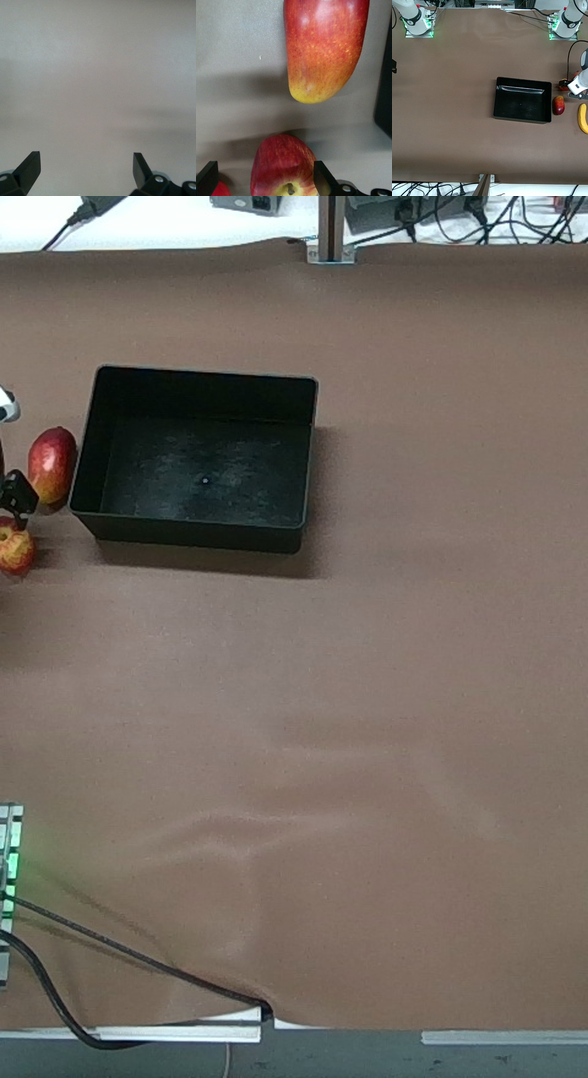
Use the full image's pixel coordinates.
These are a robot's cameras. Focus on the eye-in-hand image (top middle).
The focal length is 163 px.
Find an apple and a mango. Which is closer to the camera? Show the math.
Apple: at (284, 173), depth: about 13.9 cm
Mango: at (324, 48), depth: about 11.2 cm
Comparison: 11.2 < 13.9
Answer: mango
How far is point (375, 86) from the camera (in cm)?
18.0
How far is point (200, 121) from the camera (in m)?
0.18
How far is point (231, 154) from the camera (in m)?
0.20
